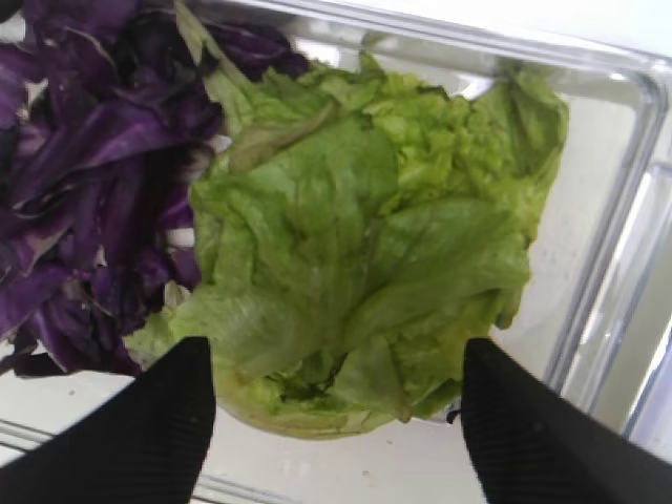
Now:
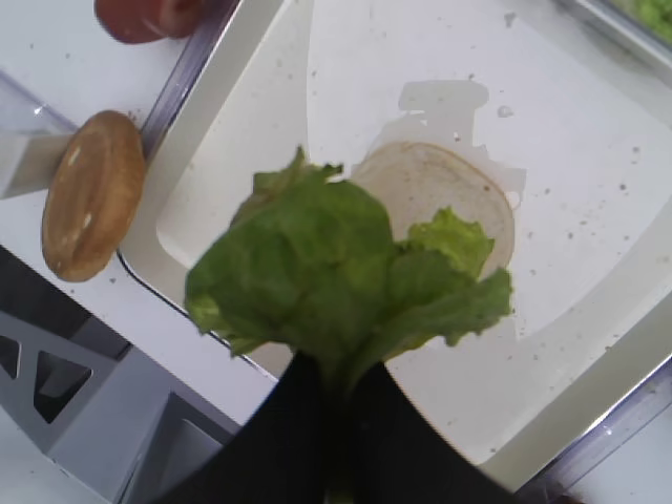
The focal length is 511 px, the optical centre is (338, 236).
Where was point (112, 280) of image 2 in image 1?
out of view
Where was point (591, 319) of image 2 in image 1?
out of view
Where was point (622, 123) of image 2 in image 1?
[332, 454]
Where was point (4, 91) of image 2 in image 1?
out of view
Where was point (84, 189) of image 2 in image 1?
out of view
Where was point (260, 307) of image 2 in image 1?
moved
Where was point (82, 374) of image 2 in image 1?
out of view
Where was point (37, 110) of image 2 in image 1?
out of view
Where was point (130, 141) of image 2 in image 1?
out of view
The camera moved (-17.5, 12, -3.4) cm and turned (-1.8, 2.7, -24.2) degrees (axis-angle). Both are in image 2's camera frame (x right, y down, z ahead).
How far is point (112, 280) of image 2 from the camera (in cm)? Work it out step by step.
Same point in image 1: out of view, so can't triangulate
Depth by eye: about 31.5 cm
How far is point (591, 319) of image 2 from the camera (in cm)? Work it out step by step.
Same point in image 1: out of view, so can't triangulate
Depth by eye: about 26.3 cm
